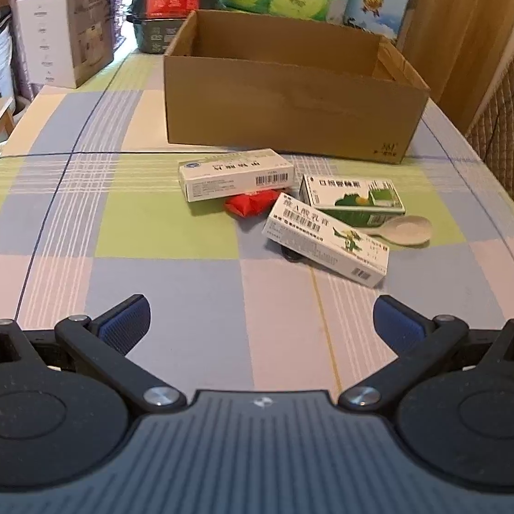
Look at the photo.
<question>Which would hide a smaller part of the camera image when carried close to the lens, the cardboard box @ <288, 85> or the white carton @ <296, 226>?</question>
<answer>the white carton</answer>
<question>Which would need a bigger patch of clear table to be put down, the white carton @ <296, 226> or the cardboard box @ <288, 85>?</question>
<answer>the cardboard box</answer>
